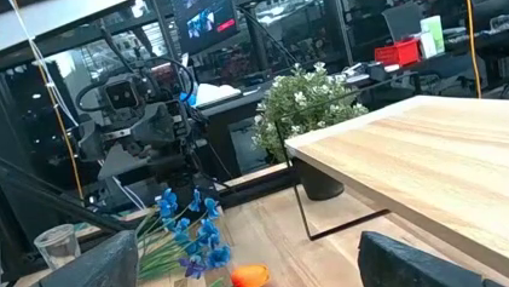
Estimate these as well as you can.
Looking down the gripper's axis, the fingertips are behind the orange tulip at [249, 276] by 0.293 metres.
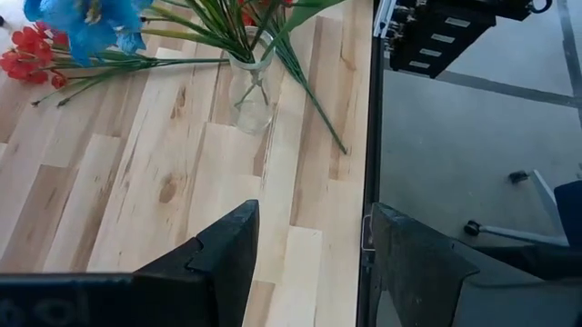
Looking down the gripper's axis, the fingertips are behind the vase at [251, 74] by 0.198 metres.
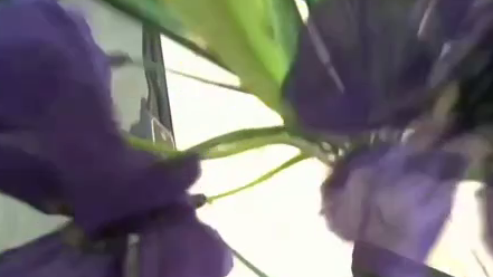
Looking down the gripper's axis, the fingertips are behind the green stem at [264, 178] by 0.240 metres.
